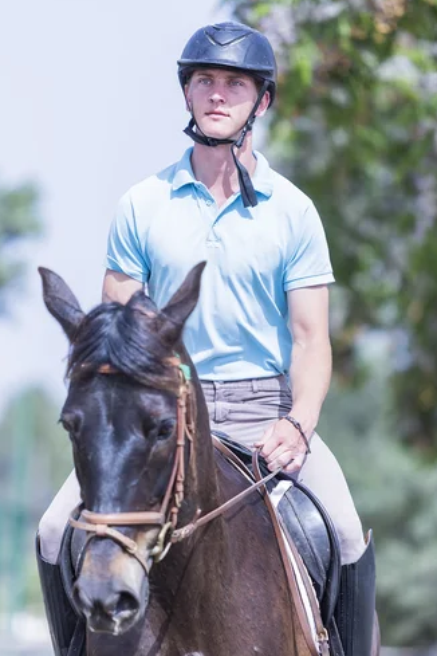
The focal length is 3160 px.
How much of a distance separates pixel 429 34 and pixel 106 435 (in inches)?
675

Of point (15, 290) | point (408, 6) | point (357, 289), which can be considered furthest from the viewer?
point (15, 290)

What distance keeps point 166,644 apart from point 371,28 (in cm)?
1650

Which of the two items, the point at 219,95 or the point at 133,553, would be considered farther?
the point at 219,95

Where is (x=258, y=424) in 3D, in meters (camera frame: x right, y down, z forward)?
(0.16, 0.39, 12.72)

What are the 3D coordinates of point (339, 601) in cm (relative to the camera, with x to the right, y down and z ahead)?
(50, 112, 1294)

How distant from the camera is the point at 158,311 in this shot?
10.1m

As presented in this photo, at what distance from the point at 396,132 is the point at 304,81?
13187mm

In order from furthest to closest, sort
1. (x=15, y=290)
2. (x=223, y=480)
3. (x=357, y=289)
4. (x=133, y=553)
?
(x=15, y=290)
(x=357, y=289)
(x=223, y=480)
(x=133, y=553)

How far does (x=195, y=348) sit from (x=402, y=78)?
21.2m

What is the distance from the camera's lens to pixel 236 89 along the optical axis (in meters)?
12.7

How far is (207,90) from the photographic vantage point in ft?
41.7

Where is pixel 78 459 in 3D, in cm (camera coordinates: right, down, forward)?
(-44, 41, 981)

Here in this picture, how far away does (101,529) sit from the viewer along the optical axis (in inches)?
374

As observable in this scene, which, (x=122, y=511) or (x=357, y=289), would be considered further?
(x=357, y=289)

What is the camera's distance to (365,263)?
134 ft

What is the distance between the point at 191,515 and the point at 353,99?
20.3 metres

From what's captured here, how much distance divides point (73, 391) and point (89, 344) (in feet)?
0.51

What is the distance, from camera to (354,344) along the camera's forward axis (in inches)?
1793

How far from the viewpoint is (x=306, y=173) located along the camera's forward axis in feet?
140

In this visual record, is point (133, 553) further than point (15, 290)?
No

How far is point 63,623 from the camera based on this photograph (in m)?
12.6

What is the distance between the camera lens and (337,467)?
13.3 m
